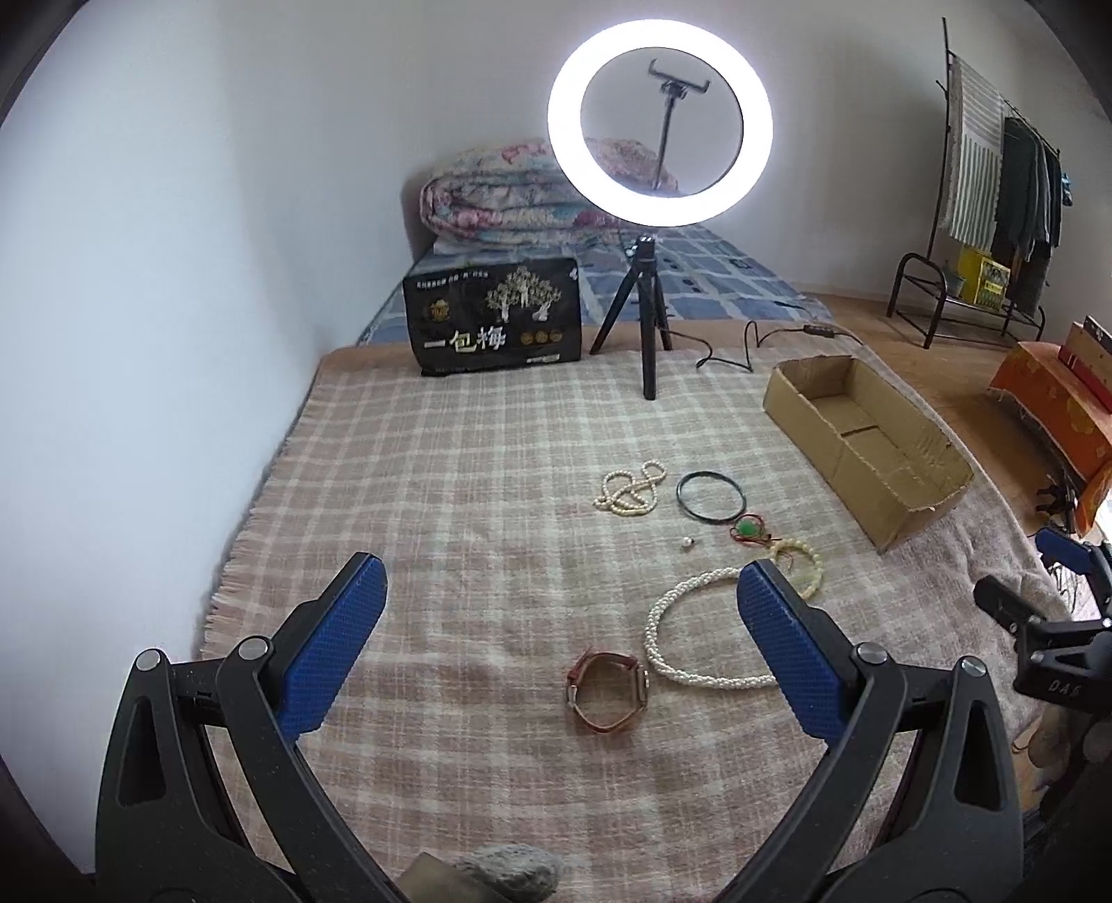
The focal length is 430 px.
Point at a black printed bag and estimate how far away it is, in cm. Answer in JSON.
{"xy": [495, 327], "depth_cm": 55.9}
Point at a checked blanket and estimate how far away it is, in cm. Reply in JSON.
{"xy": [452, 501], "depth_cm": 40.3}
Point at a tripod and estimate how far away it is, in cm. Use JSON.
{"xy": [650, 348], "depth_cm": 52.8}
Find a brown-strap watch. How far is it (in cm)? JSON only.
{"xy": [605, 690], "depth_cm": 26.5}
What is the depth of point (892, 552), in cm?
32.2
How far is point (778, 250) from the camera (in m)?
1.662
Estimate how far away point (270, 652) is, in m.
0.062
